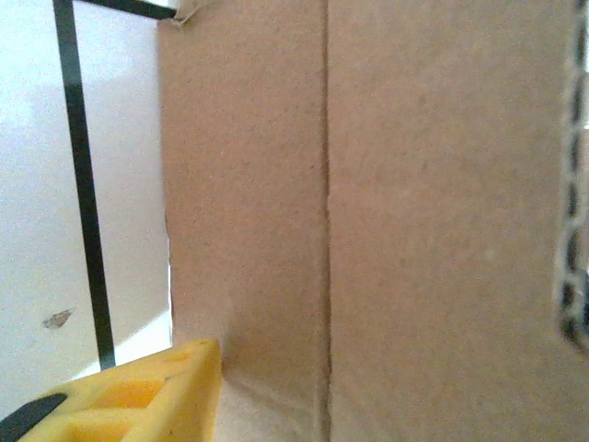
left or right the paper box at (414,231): right
